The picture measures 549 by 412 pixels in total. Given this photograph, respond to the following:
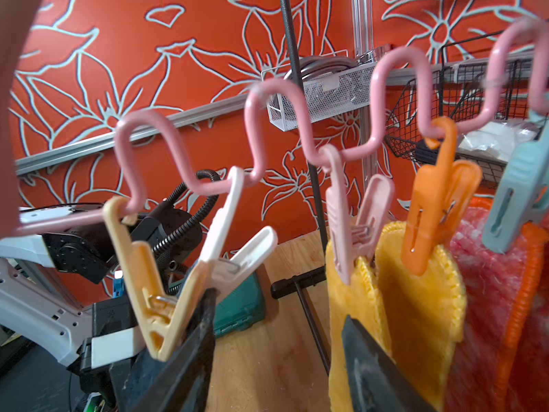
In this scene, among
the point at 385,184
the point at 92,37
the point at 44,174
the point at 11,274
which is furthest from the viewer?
the point at 44,174

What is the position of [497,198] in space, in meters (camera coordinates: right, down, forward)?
(0.110, -0.003, 0.111)

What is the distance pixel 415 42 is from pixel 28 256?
788 millimetres

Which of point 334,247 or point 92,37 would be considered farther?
point 92,37

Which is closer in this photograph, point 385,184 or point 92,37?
point 385,184

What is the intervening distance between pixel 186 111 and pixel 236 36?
210 mm

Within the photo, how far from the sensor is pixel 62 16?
18.76 inches

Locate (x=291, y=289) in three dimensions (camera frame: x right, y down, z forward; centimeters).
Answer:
(4.3, 19.4, 58.0)

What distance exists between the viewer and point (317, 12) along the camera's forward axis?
58.2 cm

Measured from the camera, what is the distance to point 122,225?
110 mm

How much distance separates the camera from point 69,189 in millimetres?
606

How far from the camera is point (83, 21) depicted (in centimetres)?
48.7

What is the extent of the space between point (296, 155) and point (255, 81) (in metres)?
0.230

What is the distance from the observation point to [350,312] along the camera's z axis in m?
0.116

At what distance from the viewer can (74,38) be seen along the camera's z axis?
0.494 meters

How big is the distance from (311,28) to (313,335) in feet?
2.269

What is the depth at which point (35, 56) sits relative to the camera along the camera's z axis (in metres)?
0.491

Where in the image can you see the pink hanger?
[277, 87]

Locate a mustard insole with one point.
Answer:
(420, 302)
